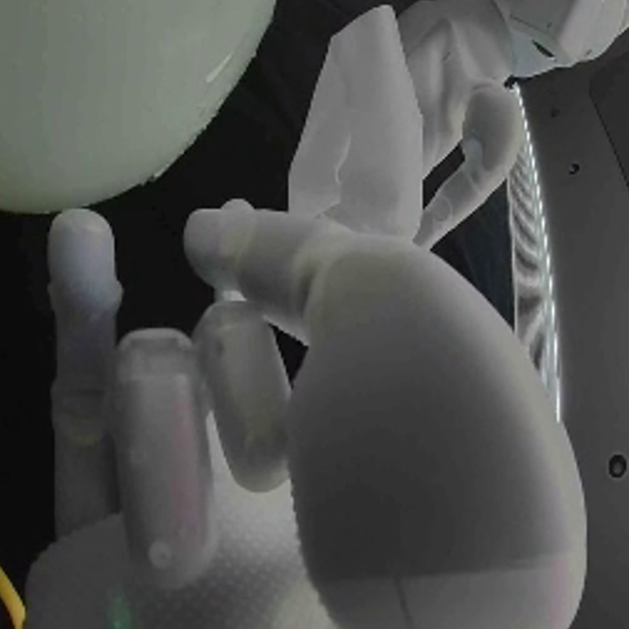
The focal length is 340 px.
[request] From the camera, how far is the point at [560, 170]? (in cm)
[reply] 158.9 centimeters
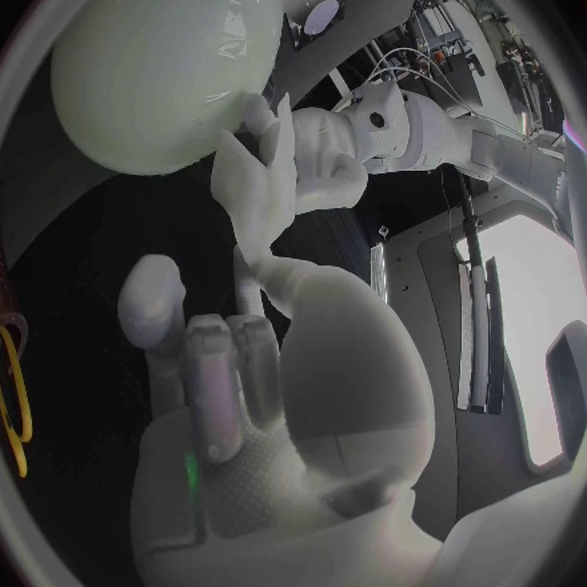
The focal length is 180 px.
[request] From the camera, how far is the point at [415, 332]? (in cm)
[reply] 142.2 centimeters
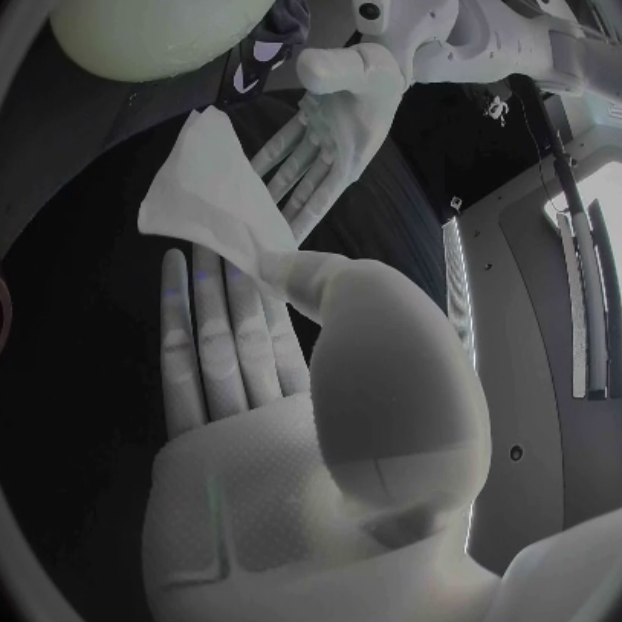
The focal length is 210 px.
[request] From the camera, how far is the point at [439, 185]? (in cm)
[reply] 208.2 centimeters
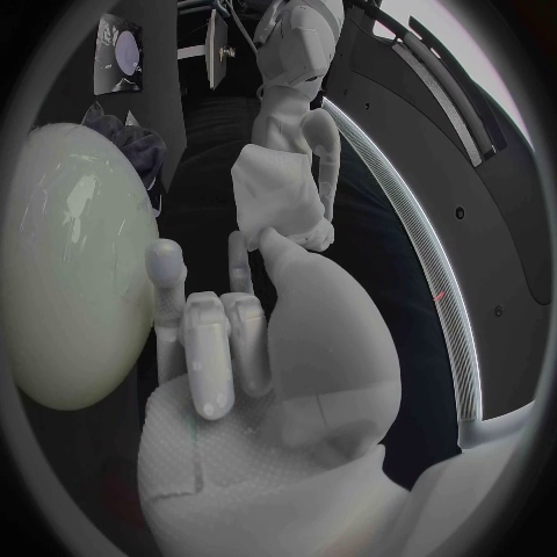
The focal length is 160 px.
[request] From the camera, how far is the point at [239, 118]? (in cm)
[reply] 121.4 centimeters
